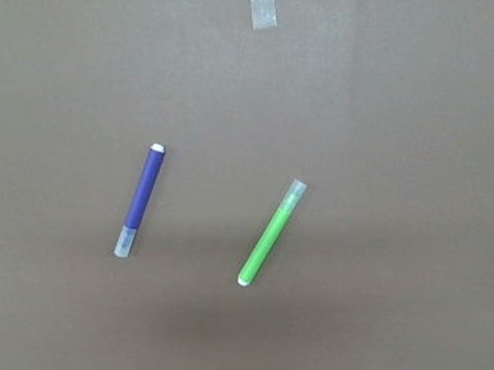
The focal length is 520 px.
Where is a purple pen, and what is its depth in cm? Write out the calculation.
Pixel: (159, 152)
Endpoints: (120, 255), (160, 144)
Span in pixels = √((160 - 120)² + (255 - 144)²) = 118 px
True span ≈ 13.2 cm
Depth = focal length · true span / span in pixels = 520 · 13.2 / 118 = 58.2 cm
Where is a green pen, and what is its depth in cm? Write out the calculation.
Pixel: (280, 218)
Endpoints: (241, 285), (301, 182)
Span in pixels = √((301 - 241)² + (285 - 182)²) = 119 px
True span ≈ 13.0 cm
Depth = focal length · true span / span in pixels = 520 · 13.0 / 119 = 56.8 cm
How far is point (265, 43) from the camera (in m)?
0.521
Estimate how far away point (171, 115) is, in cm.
54.3
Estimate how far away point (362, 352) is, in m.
0.596
